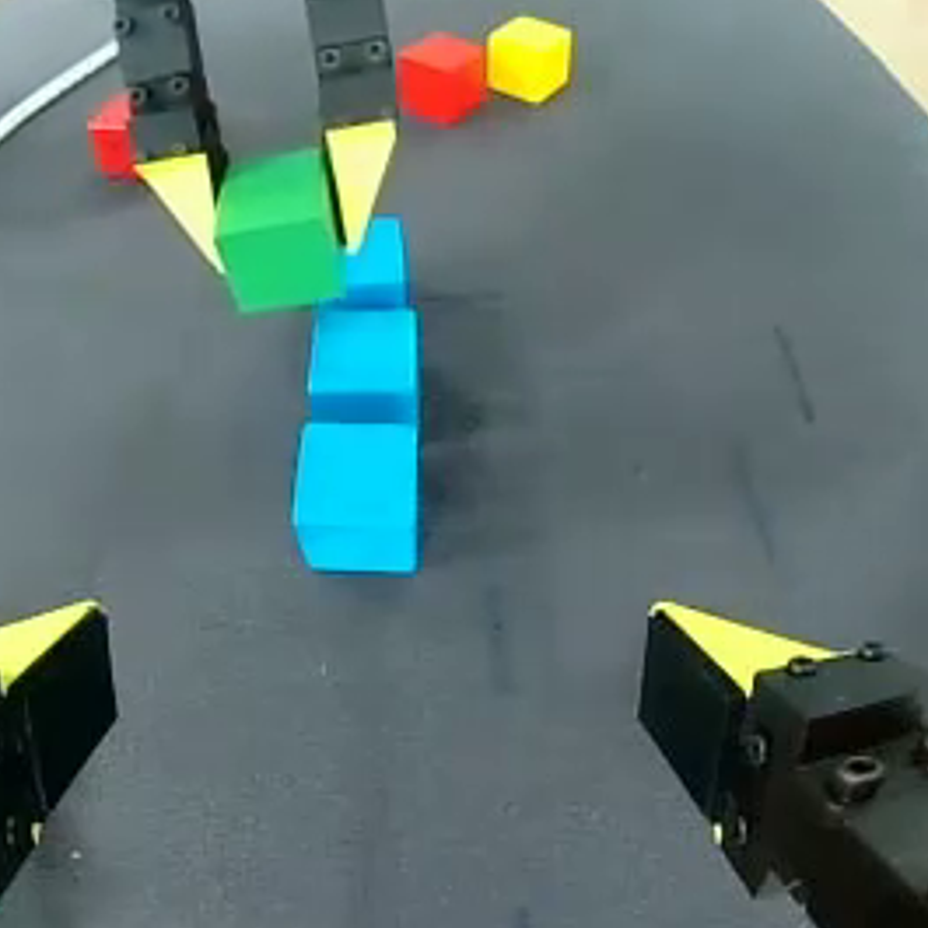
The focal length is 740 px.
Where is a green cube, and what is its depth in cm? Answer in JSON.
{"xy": [278, 243], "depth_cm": 18.6}
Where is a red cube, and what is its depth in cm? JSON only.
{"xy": [439, 75], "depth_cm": 31.7}
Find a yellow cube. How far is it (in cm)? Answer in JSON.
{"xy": [534, 50], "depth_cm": 32.6}
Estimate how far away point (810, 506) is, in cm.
20.1
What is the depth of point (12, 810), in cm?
6.5
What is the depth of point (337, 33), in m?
0.183
